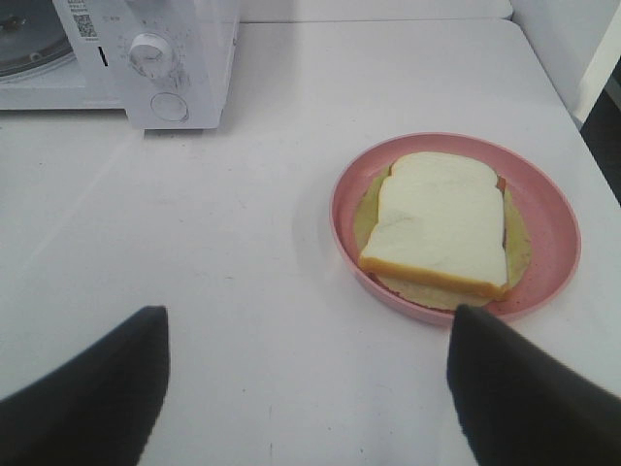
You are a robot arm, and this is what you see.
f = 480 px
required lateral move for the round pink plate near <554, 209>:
right
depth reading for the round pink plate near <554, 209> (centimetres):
43.8
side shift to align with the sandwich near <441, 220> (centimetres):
right by 11.1
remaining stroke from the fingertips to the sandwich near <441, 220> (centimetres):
26.1
